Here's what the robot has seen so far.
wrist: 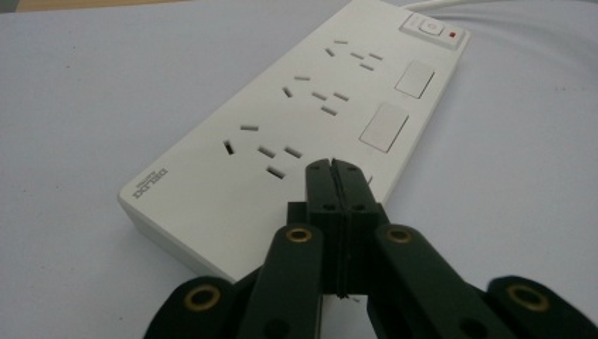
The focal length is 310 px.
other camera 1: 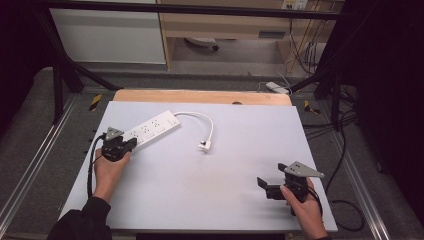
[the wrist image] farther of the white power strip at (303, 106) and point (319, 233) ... the white power strip at (303, 106)
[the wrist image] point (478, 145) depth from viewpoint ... 17.6 cm
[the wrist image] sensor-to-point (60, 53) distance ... 19.7 cm
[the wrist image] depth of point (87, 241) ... 12.5 cm
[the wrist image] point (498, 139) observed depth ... 18.0 cm
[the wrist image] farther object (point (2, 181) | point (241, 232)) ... point (2, 181)
